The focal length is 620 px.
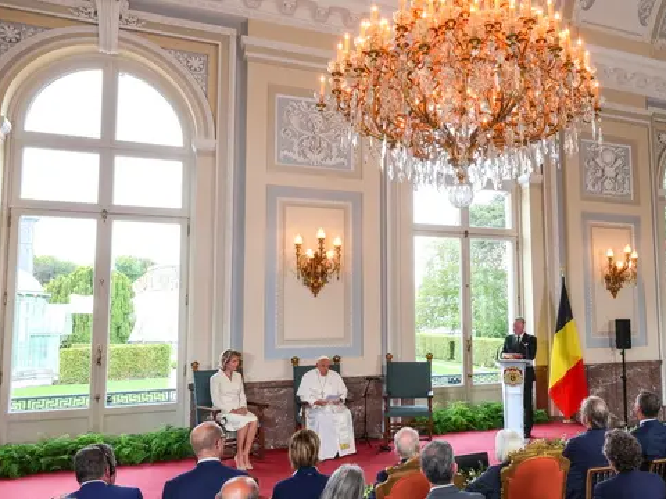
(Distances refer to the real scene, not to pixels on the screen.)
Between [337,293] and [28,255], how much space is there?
320 cm

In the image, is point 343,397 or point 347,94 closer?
point 347,94

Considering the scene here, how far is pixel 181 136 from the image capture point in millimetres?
7093

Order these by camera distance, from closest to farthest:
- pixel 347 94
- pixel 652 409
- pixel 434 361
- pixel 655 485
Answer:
pixel 655 485
pixel 652 409
pixel 347 94
pixel 434 361

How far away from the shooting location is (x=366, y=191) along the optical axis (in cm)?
726

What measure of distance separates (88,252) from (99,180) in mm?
777

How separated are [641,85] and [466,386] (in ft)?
16.8

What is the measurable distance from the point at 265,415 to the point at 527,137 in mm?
3890

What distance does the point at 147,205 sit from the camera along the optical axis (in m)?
6.90

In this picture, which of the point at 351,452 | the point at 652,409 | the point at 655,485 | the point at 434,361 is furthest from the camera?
the point at 434,361

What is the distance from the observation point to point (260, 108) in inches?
274

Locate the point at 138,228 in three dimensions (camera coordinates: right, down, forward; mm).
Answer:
(-2103, -233, 6859)

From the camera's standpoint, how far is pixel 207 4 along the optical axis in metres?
6.94

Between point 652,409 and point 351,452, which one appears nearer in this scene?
point 652,409

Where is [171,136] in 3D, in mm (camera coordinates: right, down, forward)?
(-1806, -1268, 7084)

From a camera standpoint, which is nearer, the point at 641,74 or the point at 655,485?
the point at 655,485

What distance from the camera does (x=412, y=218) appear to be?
24.8ft

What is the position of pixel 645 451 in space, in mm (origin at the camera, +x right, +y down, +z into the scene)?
(1821, 1176, 3509)

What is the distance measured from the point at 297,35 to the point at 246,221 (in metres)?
2.29

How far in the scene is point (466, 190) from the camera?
489cm

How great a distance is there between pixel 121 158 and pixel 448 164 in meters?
3.77

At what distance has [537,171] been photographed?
8207 millimetres

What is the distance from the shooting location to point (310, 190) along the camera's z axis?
7044mm
